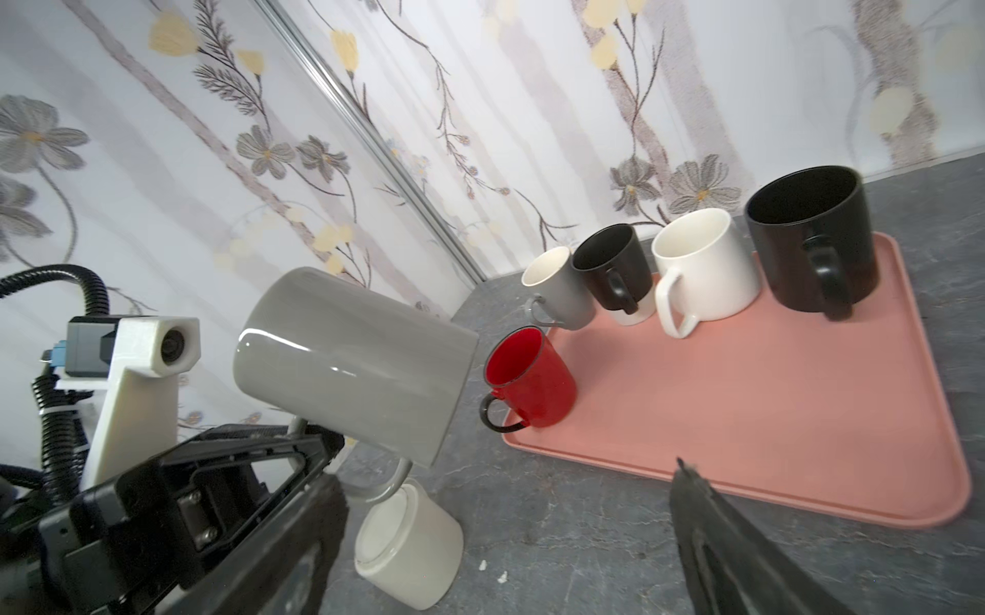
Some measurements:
Suppose the frame gets spun around a half turn. Would the grey mug at (352, 362) then be to the left or right of the red mug at (530, 378)?
Right.
Suppose a straight sweep across the picture passes the red mug at (530, 378) and then the grey mug at (352, 362). Does it end on the right or left side?
Left.
If a fog effect that thickens with distance were added to this image, which of the cream mug at (408, 544) or the grey mug at (352, 362) would stay more clearly visible?
The grey mug.
Suppose the image is mirrored top-to-bottom; is the grey mug at (352, 362) then positioned lower in it than the cream mug at (408, 544)?
Yes.
Under the convention that brightness falls off with distance from the lens in a depth image, which object shows up more brightly, the grey mug at (352, 362) or the red mug at (530, 378)?
The grey mug.
